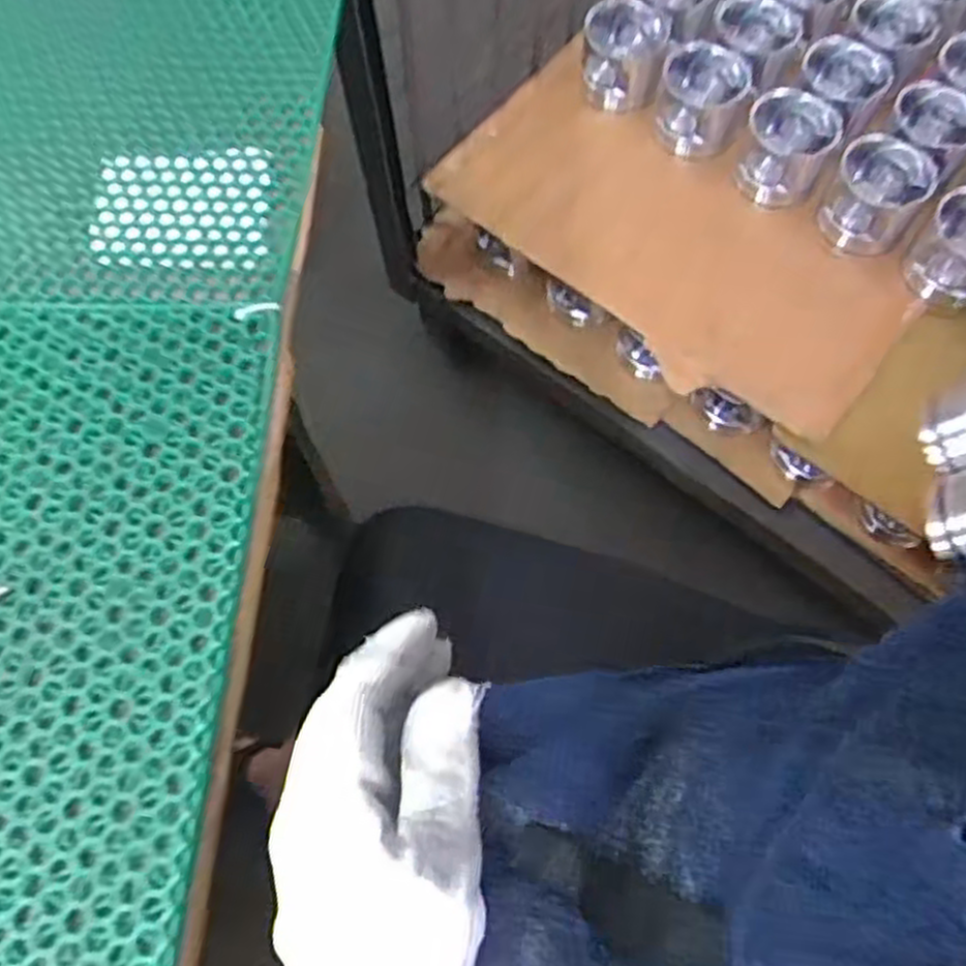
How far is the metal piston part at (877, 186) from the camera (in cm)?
88.5
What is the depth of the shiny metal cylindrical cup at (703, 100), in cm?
93.8
